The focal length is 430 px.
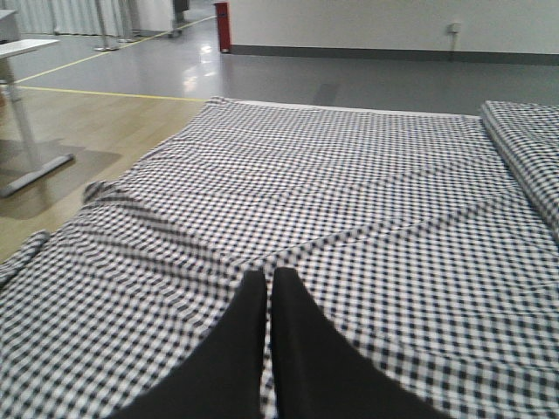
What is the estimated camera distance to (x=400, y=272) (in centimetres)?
80.3

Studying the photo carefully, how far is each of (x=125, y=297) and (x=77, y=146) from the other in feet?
7.32

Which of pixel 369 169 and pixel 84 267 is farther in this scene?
pixel 369 169

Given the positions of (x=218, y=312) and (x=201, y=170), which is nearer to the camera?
(x=218, y=312)

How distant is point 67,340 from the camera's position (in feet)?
2.25

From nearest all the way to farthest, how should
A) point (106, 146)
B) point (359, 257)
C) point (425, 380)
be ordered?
point (425, 380) → point (359, 257) → point (106, 146)

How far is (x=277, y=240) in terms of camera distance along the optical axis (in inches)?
35.39

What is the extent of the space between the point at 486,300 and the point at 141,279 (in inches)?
23.75

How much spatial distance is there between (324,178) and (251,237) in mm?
330

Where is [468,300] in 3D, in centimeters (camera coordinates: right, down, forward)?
(33.3, 18.2, 73.4)

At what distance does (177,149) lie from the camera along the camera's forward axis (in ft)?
4.47

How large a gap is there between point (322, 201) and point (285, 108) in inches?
29.02

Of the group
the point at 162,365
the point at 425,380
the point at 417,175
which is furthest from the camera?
the point at 417,175

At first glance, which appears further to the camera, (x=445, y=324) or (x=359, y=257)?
(x=359, y=257)

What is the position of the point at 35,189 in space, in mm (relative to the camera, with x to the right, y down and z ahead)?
(-1192, -14, 2226)

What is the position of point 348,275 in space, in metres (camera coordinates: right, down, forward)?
(0.145, 0.152, 0.796)

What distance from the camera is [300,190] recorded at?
1.09 metres

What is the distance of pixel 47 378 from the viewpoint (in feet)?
2.06

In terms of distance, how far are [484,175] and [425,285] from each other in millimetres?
521

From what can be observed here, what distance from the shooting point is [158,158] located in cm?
130.4

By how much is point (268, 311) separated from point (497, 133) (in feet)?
4.27

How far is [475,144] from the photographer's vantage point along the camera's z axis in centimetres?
133.2

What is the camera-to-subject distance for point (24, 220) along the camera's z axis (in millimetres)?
1970
